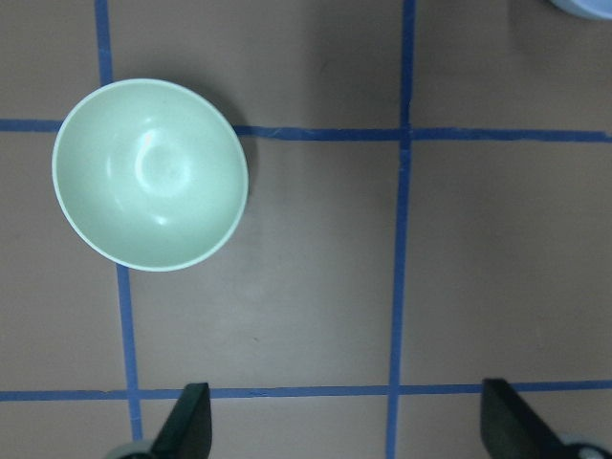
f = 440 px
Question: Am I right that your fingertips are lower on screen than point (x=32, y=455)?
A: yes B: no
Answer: B

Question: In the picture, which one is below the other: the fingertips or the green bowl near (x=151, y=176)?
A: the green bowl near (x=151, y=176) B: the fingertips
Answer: B

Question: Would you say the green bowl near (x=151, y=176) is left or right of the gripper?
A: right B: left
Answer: B

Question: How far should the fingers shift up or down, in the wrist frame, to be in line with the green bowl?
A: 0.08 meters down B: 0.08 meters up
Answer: B

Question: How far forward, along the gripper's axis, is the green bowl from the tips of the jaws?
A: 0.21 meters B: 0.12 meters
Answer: A

